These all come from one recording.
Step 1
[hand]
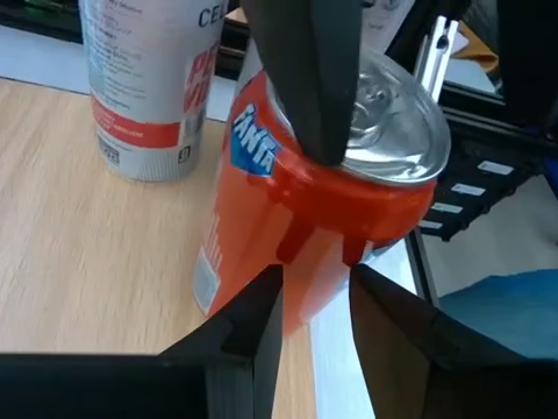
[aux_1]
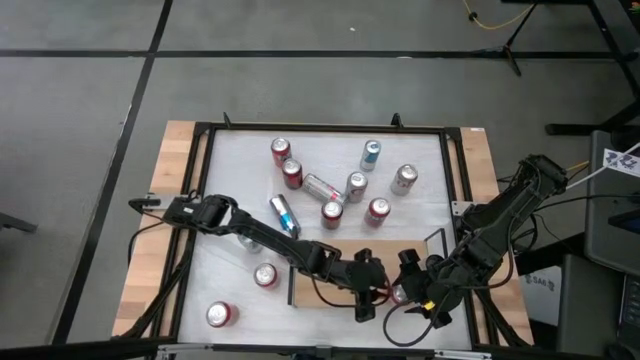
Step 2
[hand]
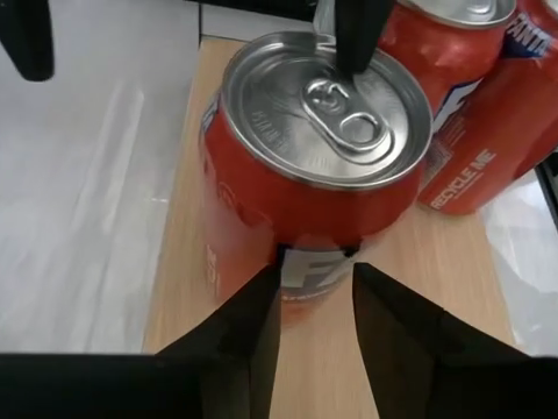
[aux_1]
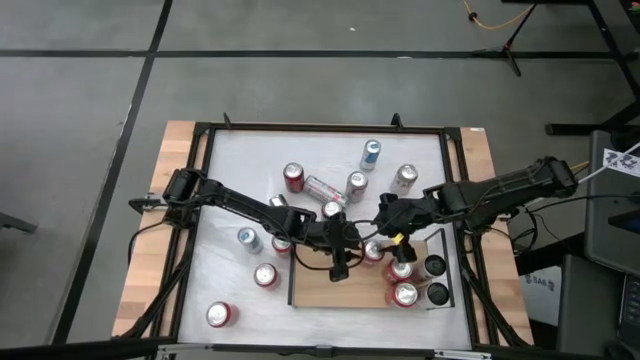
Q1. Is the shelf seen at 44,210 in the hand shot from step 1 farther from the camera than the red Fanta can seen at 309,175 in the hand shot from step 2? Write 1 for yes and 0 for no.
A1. 1

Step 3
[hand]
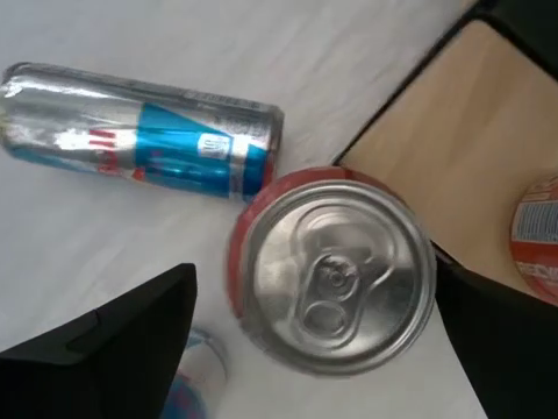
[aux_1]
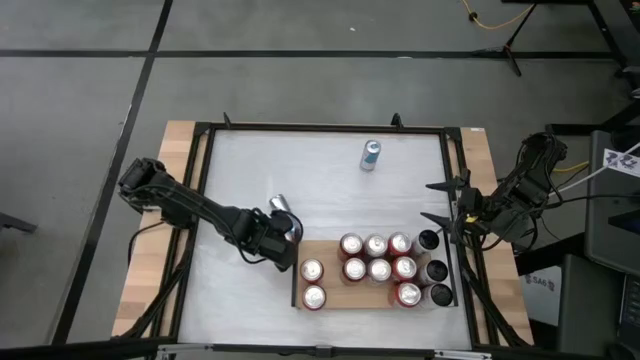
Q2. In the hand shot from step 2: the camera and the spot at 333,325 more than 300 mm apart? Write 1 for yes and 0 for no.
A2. 0

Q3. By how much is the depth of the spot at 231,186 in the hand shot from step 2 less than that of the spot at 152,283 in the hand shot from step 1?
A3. 86 mm

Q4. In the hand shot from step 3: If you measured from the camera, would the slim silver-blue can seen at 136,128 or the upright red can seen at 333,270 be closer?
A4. the upright red can

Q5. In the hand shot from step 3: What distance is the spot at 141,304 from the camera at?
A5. 77 mm

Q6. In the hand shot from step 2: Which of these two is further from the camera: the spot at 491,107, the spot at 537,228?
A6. the spot at 537,228

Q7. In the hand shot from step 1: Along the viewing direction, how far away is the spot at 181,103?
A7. 169 mm

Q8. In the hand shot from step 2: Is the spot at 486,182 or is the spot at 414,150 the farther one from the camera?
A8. the spot at 486,182

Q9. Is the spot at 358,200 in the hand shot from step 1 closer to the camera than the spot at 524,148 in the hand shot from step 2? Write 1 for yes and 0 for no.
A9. 1

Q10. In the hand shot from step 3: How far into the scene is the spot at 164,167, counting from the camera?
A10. 181 mm

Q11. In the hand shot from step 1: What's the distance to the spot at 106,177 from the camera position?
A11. 206 mm

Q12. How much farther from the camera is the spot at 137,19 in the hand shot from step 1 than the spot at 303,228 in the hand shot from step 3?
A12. 30 mm

